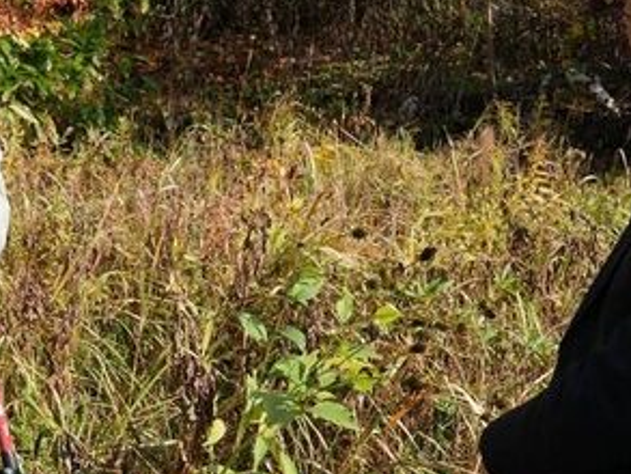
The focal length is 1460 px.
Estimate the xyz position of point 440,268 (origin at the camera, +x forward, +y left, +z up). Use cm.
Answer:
(461, -39, -10)

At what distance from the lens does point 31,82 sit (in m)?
7.75

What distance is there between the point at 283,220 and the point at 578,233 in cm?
108

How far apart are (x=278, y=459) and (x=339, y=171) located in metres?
2.79

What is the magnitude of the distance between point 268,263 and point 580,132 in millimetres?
4156

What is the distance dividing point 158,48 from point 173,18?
28 centimetres

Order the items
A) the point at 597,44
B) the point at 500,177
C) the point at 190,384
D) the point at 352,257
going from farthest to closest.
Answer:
the point at 597,44, the point at 500,177, the point at 352,257, the point at 190,384

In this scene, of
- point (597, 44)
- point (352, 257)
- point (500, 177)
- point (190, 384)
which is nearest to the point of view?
point (190, 384)

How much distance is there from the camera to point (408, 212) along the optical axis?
17.8 ft

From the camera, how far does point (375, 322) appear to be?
3.83 m

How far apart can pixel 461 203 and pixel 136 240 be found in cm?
150

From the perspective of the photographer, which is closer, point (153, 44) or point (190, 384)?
point (190, 384)

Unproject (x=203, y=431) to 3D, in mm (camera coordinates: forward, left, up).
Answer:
(3456, 265, -462)

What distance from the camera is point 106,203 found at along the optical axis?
4973 mm

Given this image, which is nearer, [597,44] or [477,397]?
[477,397]

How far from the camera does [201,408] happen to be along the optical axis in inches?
137

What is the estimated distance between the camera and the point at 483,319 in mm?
4309

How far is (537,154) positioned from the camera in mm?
6354

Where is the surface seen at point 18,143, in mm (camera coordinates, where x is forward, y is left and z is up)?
(7062, 1451, 458)

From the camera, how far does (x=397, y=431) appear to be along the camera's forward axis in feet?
12.2

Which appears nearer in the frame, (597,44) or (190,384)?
(190,384)

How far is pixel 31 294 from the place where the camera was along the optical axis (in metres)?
4.15

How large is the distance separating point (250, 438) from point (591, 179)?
3.73 meters
